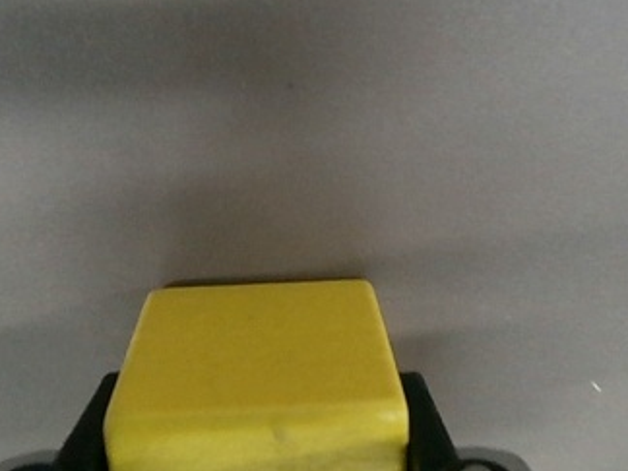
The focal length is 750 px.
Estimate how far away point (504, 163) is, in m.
0.155
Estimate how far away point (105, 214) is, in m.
0.157
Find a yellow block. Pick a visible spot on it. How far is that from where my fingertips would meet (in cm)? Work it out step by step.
Where the fingertips would meet: at (265, 407), depth ≈ 16.4 cm
Yellow block: at (256, 427), depth ≈ 12.2 cm
Forward = object depth − fingertip depth = 12.2 − 16.4 = -4.2 cm
Right of the fingertips ≈ 0.1 cm
Down from the fingertips ≈ -1.2 cm
Straight-line distance = √(forward² + right² + down²) = √((-4.2)² + 0.1² + (-1.2)²) = 4.4 cm
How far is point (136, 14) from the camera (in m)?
0.146
